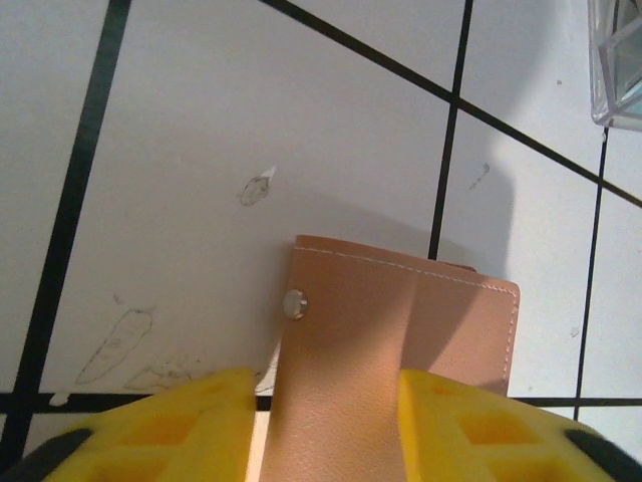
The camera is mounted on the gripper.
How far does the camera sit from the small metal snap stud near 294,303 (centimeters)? 8.8
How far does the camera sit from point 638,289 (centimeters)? 20.1
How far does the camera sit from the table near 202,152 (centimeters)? 9.1
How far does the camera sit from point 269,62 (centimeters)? 9.9
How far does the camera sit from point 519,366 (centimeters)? 15.2
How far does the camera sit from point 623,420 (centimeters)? 19.3
